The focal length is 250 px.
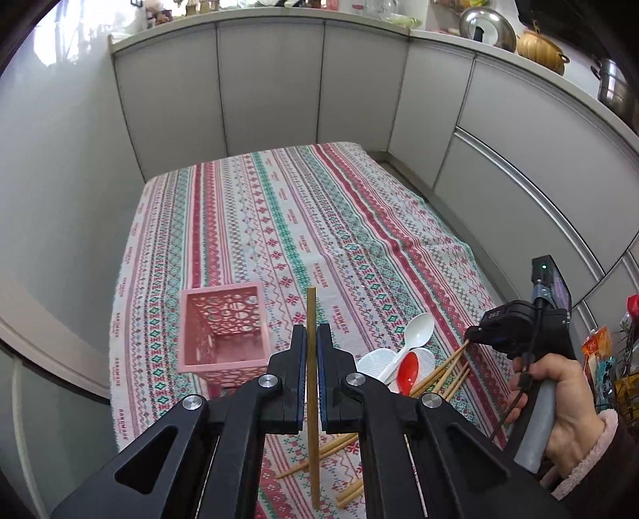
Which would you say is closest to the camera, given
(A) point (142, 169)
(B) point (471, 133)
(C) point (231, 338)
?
(C) point (231, 338)

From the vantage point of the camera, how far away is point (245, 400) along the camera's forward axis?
2.65 inches

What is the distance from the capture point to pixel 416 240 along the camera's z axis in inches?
15.81

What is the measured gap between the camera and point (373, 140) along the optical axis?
1107mm

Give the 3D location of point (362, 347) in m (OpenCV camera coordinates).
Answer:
(0.061, 0.096, 0.289)

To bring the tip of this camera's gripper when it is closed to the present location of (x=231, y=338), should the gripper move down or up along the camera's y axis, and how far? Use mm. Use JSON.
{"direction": "down", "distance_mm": 48}

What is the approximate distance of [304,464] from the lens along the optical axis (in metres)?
0.198

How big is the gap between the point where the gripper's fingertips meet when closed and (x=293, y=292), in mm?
202

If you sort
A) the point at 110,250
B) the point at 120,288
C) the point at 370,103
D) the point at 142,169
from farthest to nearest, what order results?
the point at 370,103
the point at 142,169
the point at 110,250
the point at 120,288

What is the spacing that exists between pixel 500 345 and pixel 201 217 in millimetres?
528

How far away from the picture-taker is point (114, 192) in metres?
0.586

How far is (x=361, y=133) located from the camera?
105.4 centimetres

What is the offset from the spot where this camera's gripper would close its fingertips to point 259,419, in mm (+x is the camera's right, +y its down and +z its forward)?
(-16, 11, -67)

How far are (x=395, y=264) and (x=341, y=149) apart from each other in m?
0.404

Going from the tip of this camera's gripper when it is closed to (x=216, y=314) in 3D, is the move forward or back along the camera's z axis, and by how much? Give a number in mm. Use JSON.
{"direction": "forward", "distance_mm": 108}

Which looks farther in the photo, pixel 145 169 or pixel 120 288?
pixel 145 169

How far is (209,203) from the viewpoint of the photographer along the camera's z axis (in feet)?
1.463

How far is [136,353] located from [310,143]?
106.5 centimetres

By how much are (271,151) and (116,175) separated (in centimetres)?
56.1

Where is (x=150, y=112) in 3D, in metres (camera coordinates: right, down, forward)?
(-0.626, -0.608, 0.644)

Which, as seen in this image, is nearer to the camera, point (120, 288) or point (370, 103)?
point (120, 288)

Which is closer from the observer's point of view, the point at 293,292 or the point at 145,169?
the point at 293,292

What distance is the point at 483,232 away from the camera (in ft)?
2.445

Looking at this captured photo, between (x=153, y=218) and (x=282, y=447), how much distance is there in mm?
459

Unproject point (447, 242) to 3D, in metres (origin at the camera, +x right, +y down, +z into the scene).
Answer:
(0.254, -0.052, 0.410)

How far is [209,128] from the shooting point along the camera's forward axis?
2.645 feet

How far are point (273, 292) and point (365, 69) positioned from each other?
41.10 inches
